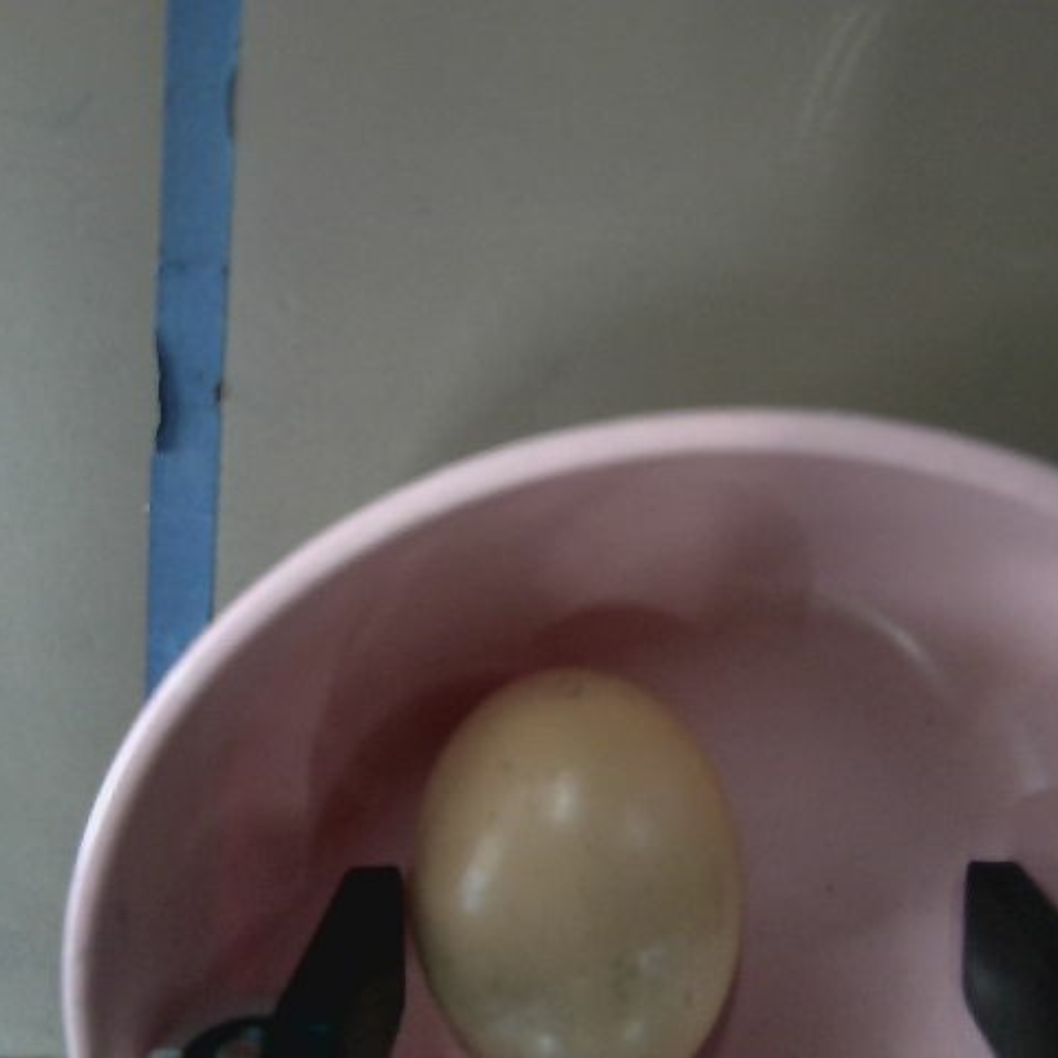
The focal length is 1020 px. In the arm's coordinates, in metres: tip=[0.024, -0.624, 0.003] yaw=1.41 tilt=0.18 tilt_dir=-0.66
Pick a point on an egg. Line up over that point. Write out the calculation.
Egg: at (578, 860)
Where the gripper would land: (675, 894)
Offset right in the picture: about -0.012 m
Offset up in the picture: about 0.028 m
Picture right, in the arm's axes = (cos(yaw), sin(yaw)) = (cos(1.41), sin(1.41)) = (0.160, 0.987)
Picture up, in the arm's axes = (-sin(yaw), cos(yaw)) = (-0.987, 0.160)
Move = offset right * picture right + offset up * picture up = -0.012 * (0.160, 0.987) + 0.028 * (-0.987, 0.160) = (-0.030, -0.007) m
Goal = tip + move = (0.024, -0.624) + (-0.030, -0.007) = (-0.006, -0.631) m
Distance to move = sqrt((-0.030)^2 + (-0.007)^2) = 0.031 m
Lined up before moving (within 0.02 m)? 0.031 >= 0.02, so no
